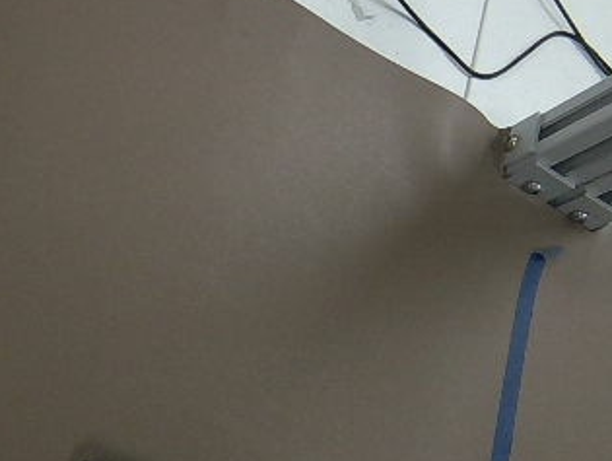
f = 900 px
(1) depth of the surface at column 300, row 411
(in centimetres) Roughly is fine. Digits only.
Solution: 37
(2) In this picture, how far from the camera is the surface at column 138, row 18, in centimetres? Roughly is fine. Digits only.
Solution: 39
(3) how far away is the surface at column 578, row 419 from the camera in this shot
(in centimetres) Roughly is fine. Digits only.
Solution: 45
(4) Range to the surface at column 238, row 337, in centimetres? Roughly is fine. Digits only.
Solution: 37
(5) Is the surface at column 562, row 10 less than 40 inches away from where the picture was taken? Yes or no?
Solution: yes
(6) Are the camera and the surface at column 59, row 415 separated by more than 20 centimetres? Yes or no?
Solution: yes
